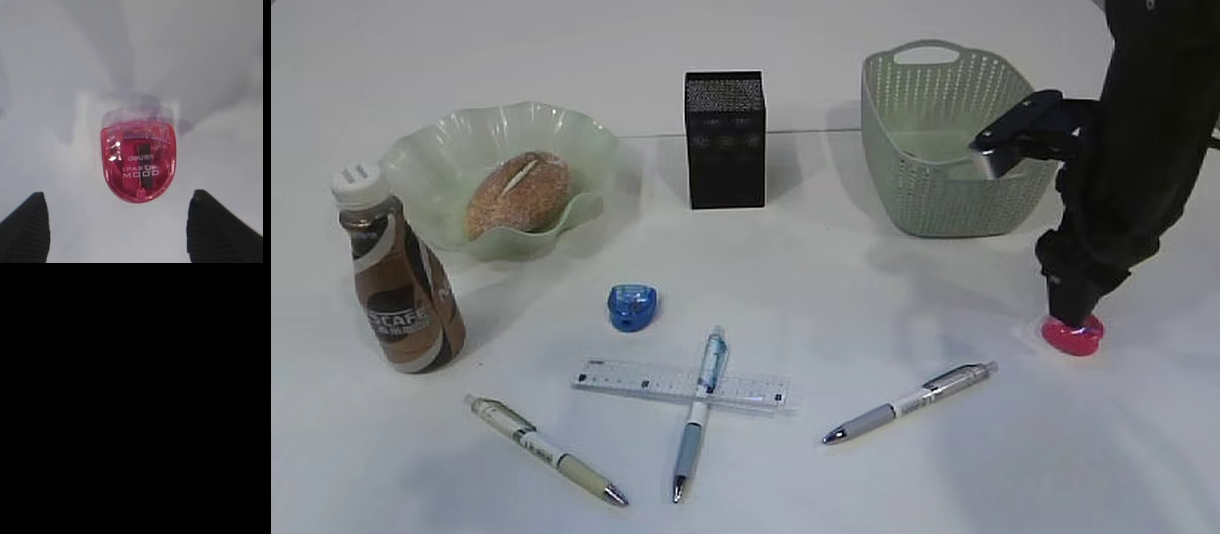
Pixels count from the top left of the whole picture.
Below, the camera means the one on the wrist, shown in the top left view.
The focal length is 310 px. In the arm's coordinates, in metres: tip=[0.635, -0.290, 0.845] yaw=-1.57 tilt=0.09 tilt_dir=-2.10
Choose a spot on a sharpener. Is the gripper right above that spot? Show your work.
Sharpener: at (139, 161)
Going straight down, the gripper lands at: (111, 160)
Error right in the image ≈ 0.013 m
Error up in the image ≈ 0.001 m
Image right, in the arm's axes = (cos(yaw), sin(yaw)) = (cos(-1.57), sin(-1.57)) = (0.001, -1.000)
Image up, in the arm's axes = (-sin(yaw), cos(yaw)) = (1.000, 0.001)
Move = error right × image right + error up × image up = 0.013 × (0.001, -1.000) + 0.001 × (1.000, 0.001) = (0.001, -0.013) m
New position = tip + move = (0.635, -0.290) + (0.001, -0.013) = (0.636, -0.303) m
Length of the move = √(0.001² + (-0.013)²) = 0.013 m
Lined up (within 0.02 m)? 0.013 < 0.02, so yes
